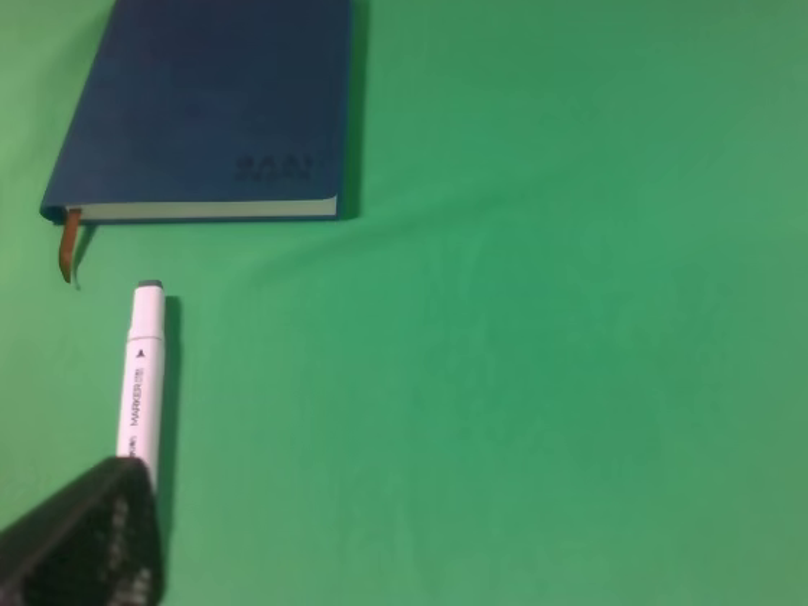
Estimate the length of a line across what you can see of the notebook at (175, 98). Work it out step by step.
Real size ≈ 15.6 cm
Edge pixels: (79, 100), (346, 95)
Apparent size = √((346 − 79)² + (100 − 95)²) = 267 px
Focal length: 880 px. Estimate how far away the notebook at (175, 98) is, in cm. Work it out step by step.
Distance from the camera = focal length × real size ÷ apparent size = 880 × 15.6 ÷ 267 = 51.4 cm
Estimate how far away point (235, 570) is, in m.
0.360
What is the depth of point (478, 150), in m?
0.525
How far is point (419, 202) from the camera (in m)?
0.496
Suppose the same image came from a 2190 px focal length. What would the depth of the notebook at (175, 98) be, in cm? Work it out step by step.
Distance from the camera = focal length × real size ÷ apparent size = 2190 × 15.6 ÷ 267 = 128.0 cm
